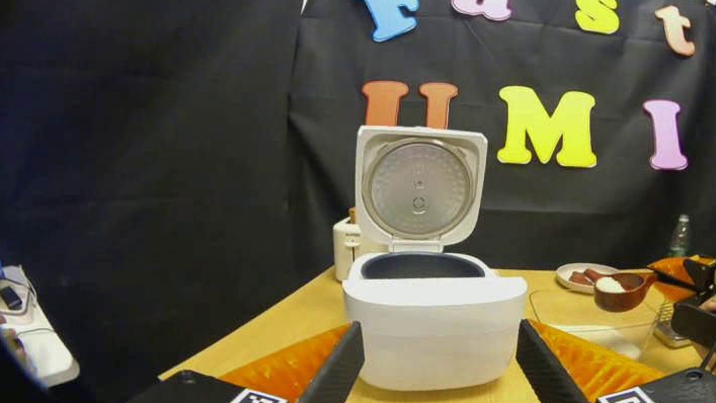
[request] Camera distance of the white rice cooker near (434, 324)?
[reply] 0.310 meters.
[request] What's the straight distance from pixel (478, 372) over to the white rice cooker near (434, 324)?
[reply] 0.109 meters.
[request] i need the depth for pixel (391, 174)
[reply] 0.531 meters.
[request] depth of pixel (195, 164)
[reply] 0.777 meters.
